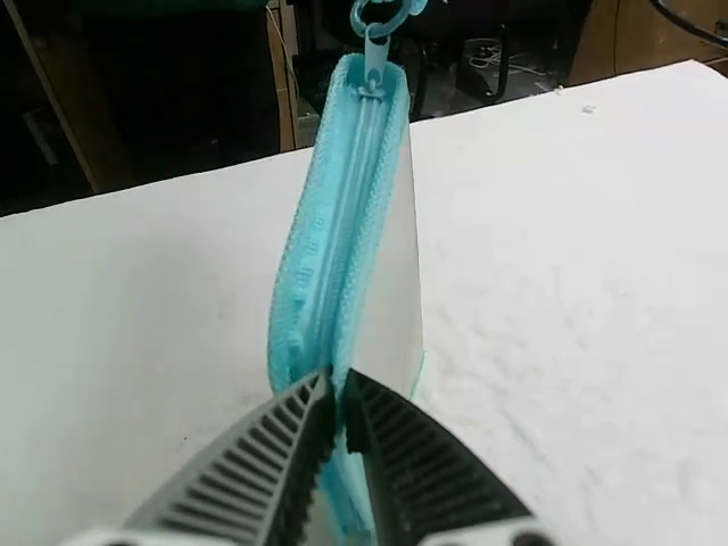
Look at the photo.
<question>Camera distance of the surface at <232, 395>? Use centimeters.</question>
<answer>33.9</answer>
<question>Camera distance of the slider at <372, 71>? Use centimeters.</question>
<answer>17.0</answer>
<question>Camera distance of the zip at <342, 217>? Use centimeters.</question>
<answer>15.6</answer>
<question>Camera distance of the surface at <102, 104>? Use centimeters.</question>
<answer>107.5</answer>
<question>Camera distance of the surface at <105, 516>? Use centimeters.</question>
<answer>28.8</answer>
